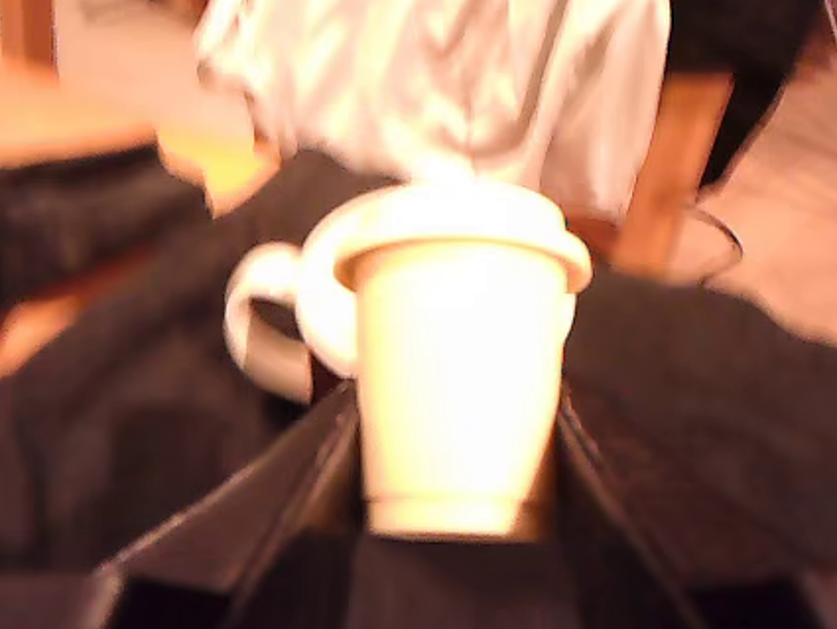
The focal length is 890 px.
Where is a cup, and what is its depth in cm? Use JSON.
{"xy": [432, 292], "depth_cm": 11.2}
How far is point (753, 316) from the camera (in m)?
0.355
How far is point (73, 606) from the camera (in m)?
0.054
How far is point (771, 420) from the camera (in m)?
0.317
